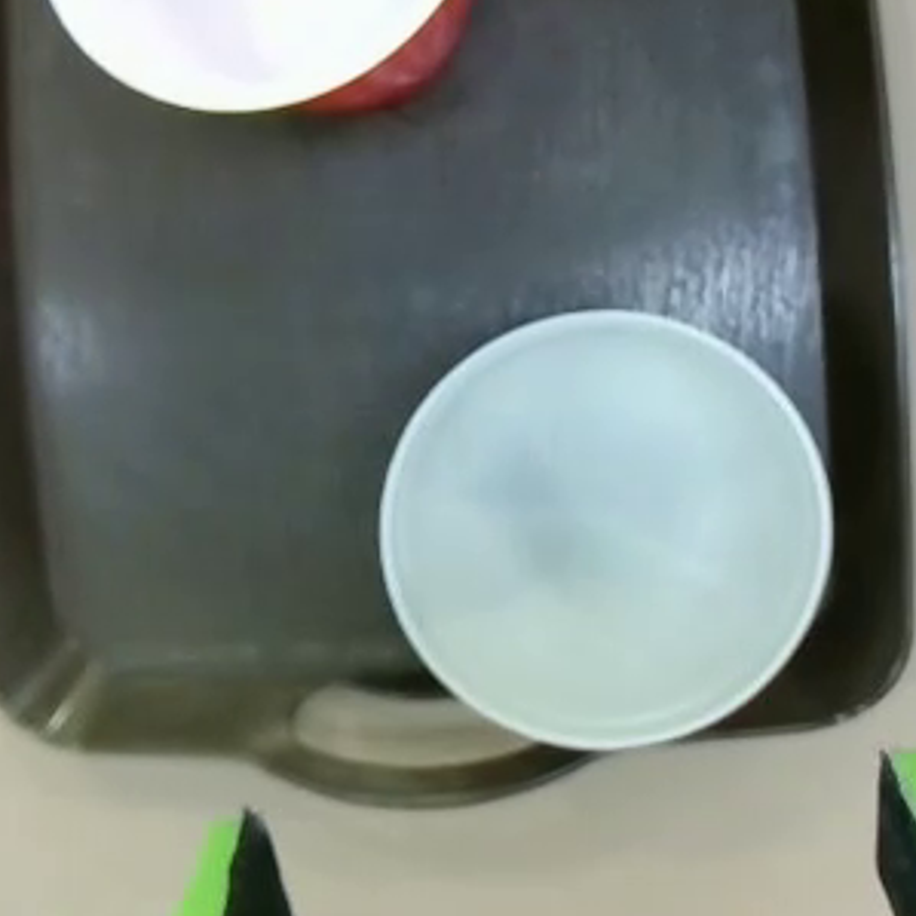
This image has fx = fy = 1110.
how wide the white bowl seen at (605, 531) is? Roughly is fine. Spell it out.
five inches

Depth reading at the white bowl seen at (605, 531)? Roughly is fine. Spell it out.
thirteen inches

